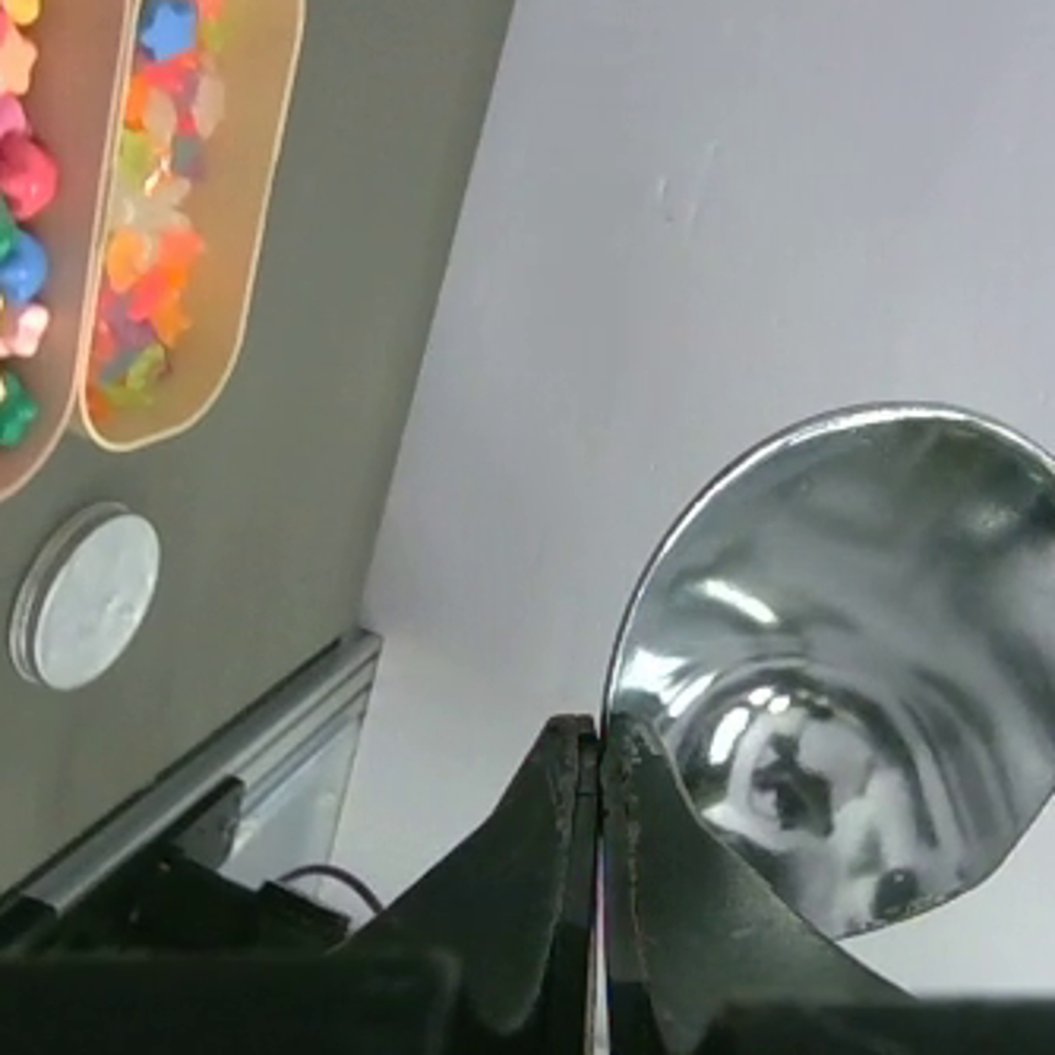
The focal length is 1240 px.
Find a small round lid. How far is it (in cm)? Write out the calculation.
Pixel: (86, 595)
Edges: (32, 684), (135, 513)
Apparent span = sqrt((135 - 32)^2 + (684 - 513)^2) = 200 px
Physical span: about 8.5 cm
Depth = focal length * physical span / apparent span = 1240 * 8.5 / 200 = 52.7 cm
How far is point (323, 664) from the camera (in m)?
0.92
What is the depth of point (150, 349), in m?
0.49
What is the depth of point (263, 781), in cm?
85.0
